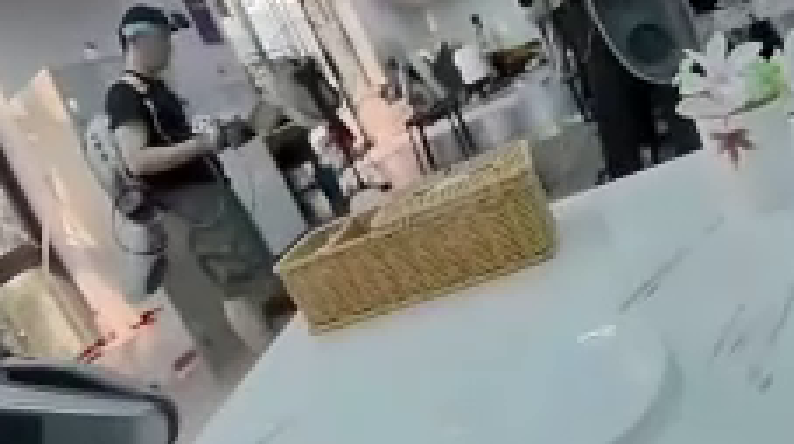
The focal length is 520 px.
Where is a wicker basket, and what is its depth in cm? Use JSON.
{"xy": [477, 222], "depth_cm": 52.7}
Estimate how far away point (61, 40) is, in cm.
284.2
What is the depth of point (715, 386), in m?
0.274
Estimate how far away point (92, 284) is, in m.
2.716
